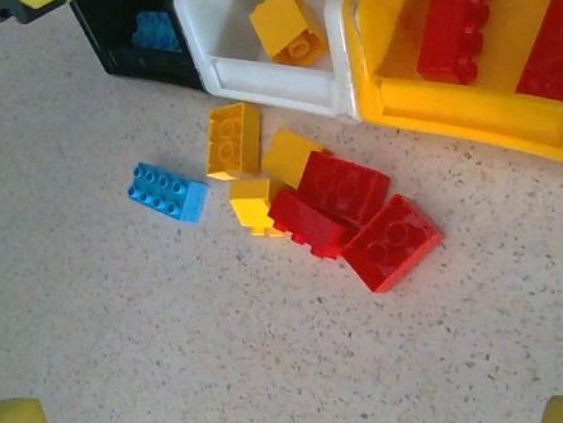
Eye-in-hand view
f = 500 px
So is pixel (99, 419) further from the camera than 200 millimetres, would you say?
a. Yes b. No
a.
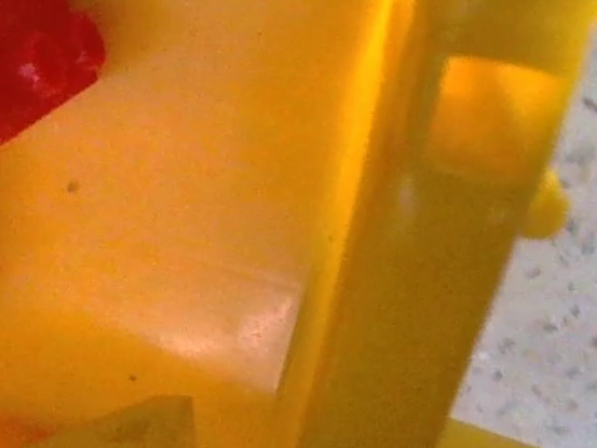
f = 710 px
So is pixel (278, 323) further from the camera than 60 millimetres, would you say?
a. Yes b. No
a.
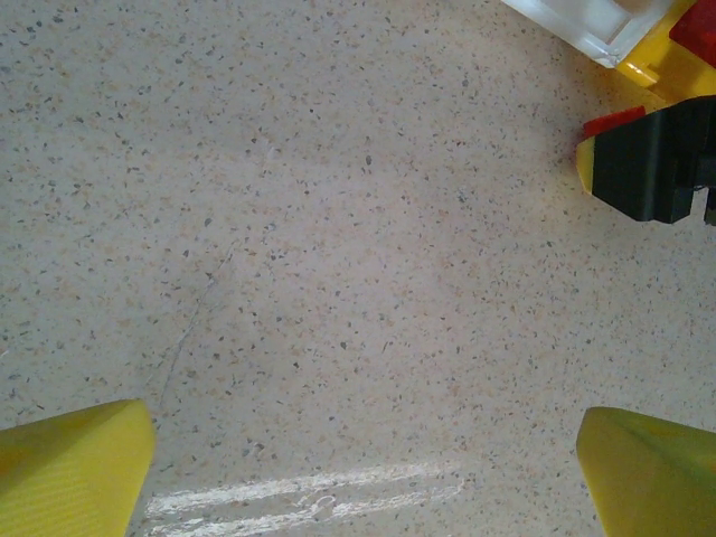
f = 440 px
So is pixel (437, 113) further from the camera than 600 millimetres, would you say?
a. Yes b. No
b.
